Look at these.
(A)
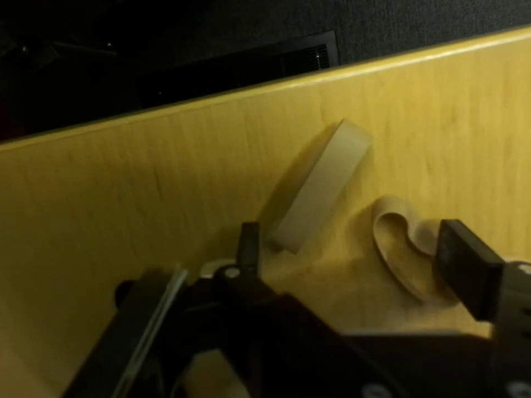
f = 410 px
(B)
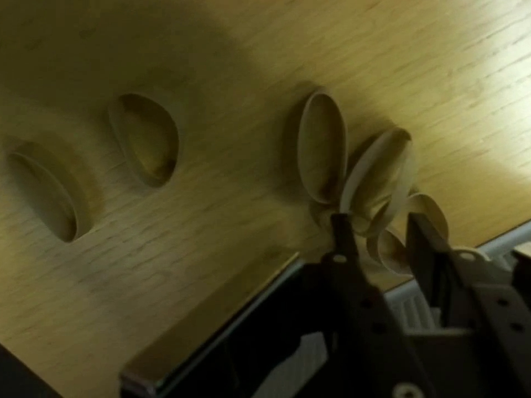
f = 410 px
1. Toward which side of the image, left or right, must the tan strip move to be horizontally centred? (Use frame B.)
right
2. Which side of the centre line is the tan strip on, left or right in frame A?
right
